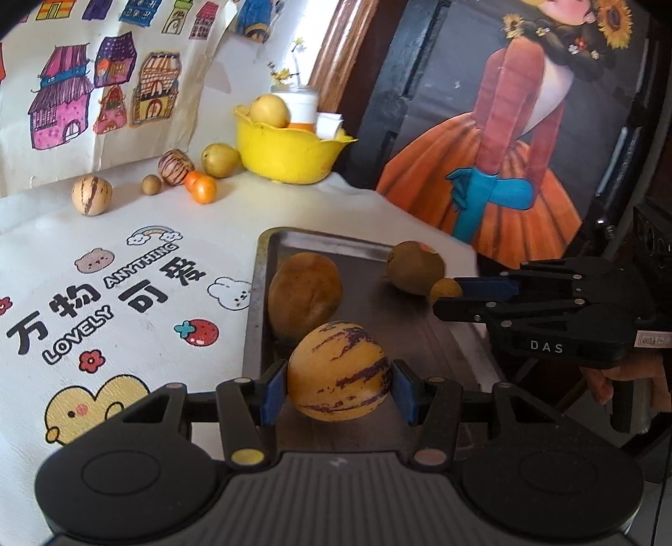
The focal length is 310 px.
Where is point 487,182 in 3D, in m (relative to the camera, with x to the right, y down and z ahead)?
(0.400, -0.286, 0.730)

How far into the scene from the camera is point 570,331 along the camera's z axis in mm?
136

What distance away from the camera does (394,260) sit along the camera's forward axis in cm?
30.0

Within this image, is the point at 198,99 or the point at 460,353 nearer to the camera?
the point at 460,353

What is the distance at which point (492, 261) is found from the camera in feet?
2.75

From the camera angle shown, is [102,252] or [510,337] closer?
[510,337]

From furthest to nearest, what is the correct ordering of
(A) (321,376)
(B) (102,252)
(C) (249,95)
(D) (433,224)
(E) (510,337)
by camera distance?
(D) (433,224), (C) (249,95), (B) (102,252), (E) (510,337), (A) (321,376)

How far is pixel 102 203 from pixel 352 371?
0.996 ft

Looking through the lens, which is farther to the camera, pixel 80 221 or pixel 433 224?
pixel 433 224

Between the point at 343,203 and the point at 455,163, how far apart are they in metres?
0.42

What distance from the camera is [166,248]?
25.7 centimetres

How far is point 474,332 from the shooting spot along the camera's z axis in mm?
269

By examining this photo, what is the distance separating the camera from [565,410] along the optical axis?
0.63m

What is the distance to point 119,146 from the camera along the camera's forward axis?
27.8cm

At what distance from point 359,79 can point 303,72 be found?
0.603 ft

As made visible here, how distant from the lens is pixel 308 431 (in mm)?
165

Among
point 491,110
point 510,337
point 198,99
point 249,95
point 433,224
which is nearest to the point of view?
point 510,337

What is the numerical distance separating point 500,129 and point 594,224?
0.41 m

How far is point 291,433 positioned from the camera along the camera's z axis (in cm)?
16.0

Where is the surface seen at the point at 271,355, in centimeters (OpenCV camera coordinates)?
(-4.3, 4.3, 19.7)

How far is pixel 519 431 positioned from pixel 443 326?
23.6 centimetres

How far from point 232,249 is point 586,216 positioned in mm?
940

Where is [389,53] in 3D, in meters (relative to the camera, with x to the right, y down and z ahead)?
(0.131, -0.601, 0.615)
